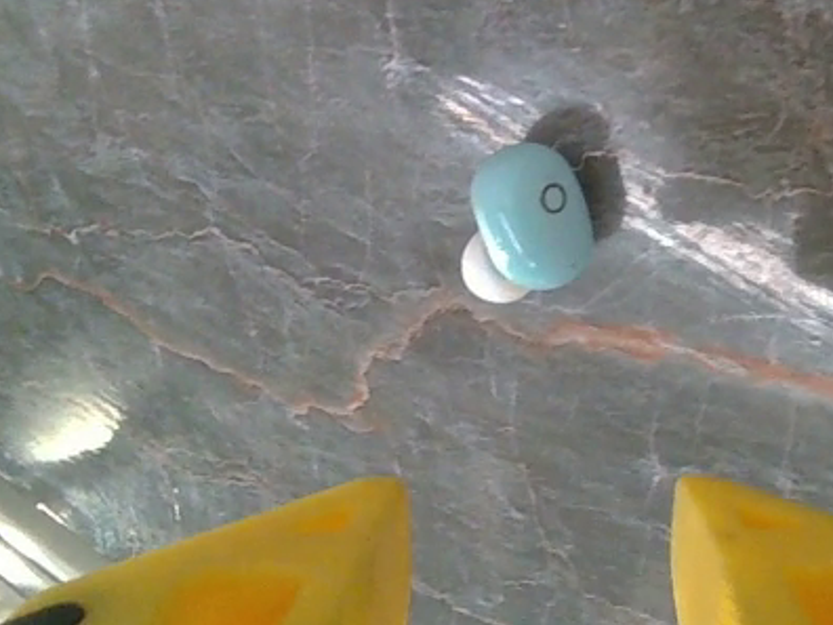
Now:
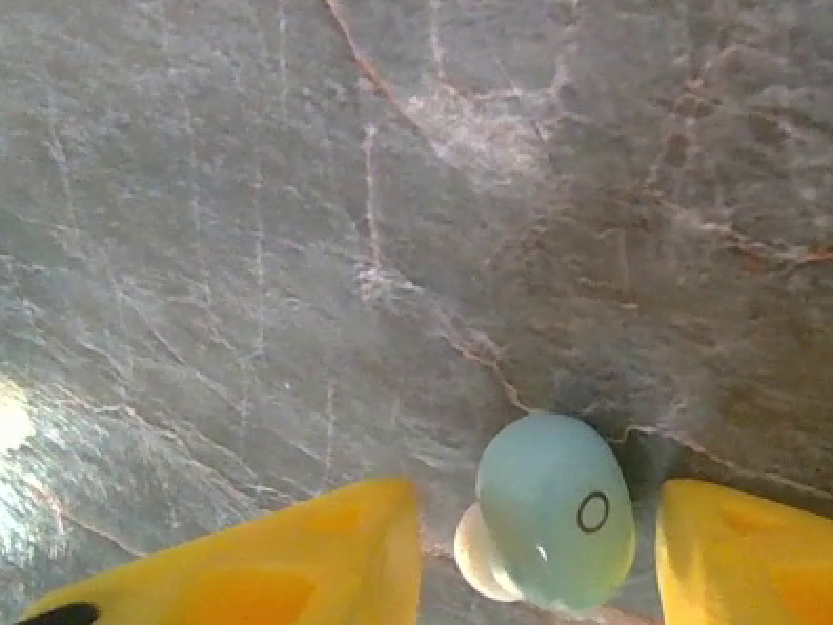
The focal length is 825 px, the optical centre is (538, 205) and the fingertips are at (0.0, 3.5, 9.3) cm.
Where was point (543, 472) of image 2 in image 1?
[518, 173]
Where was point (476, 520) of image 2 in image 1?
[475, 245]
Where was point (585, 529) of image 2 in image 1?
[549, 210]
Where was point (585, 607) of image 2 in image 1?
[563, 303]
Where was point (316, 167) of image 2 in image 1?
out of view
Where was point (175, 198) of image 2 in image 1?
[248, 31]
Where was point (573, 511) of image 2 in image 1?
[537, 195]
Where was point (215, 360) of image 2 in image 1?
[280, 168]
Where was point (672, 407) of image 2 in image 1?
[612, 129]
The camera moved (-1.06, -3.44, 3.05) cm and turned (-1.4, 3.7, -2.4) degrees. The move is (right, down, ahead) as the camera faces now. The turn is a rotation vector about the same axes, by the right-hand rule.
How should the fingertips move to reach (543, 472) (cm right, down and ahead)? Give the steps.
Match in image 1: (518, 173)
Lens distortion: small
Without the rotation = (518, 173) rotated by (1.4, -3.7, 2.4) degrees = (466, 151)
Parallax in y = 151 - 472 = -321 px
Pixels from centre = 151 - 205 = -54 px
Depth = (focal length * move down - pixels from centre * move ahead) / parallax = (825 * (-3.44) - (-54) * 3.05) / (-321) = (-2838 - (-164.7)) / (-321) = -2673.3 / (-321) = 8.3 cm
Right of the camera = (x - centre x) * depth / focal length = (543 - 538) * 8.3 / 825 = 0.1 cm
Down from the camera = (y - centre y) * depth / focal length = (472 - 205) * 8.3 / 825 = 2.7 cm
Offset = (right, down, depth) - fingertips = (0.1, 2.7, 8.3) - (0.0, 3.5, 9.3) = (0.1, -0.8, -1.0) cm
Between the fingers? maybe
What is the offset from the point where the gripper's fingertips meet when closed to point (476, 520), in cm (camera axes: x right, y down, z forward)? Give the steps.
Match in image 1: (475, 245)
Lens distortion: small
Without the rotation = (475, 245) rotated by (1.4, -3.7, 2.4) degrees = (420, 221)
Parallax in y = 221 - 520 = -299 px
Pixels from centre = 221 - 205 = 16 px
Depth = (focal length * move down - pixels from centre * move ahead) / parallax = (825 * (-3.44) - 16 * 3.05) / (-299) = (-2838 - 48.8) / (-299) = -2886.8 / (-299) = 9.7 cm
Right of the camera = (x - centre x) * depth / focal length = (476 - 538) * 9.7 / 825 = -0.7 cm
Down from the camera = (y - centre y) * depth / focal length = (520 - 205) * 9.7 / 825 = 3.7 cm
Offset = (right, down, depth) - fingertips = (-0.7, 3.7, 9.7) - (0.0, 3.5, 9.3) = (-0.7, 0.2, 0.4) cm
Between the fingers? yes
